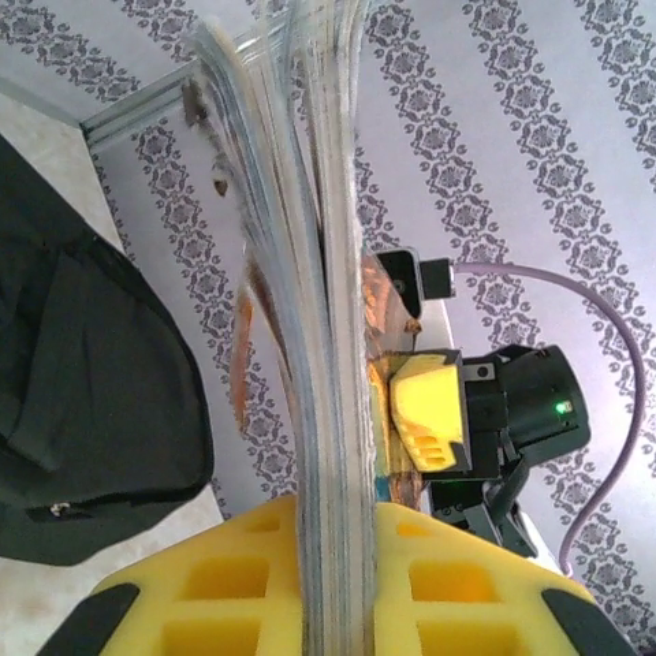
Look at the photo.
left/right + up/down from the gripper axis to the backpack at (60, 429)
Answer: 20.1 cm to the left, 16.0 cm down.
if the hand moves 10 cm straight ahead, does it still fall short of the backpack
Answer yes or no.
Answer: Yes.
